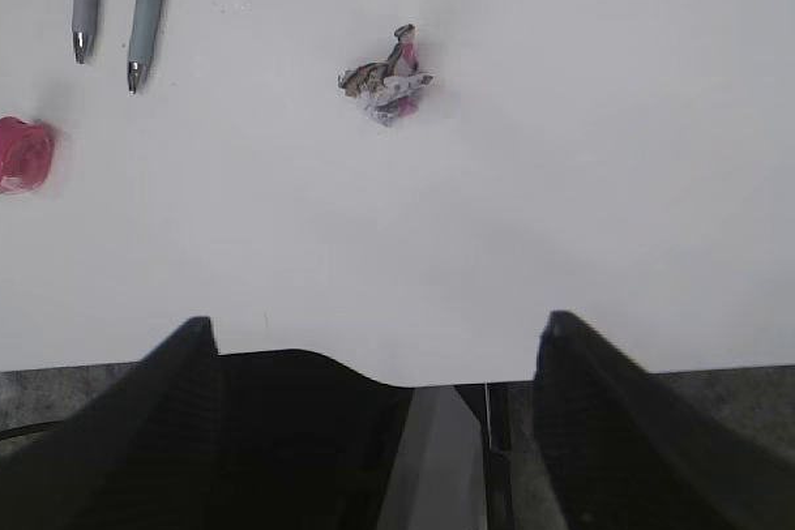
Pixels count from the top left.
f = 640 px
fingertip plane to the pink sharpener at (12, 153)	218 mm
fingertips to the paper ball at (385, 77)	169 mm
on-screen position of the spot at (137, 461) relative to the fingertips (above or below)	below
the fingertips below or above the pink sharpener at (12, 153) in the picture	below
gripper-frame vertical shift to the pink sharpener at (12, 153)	44 mm down
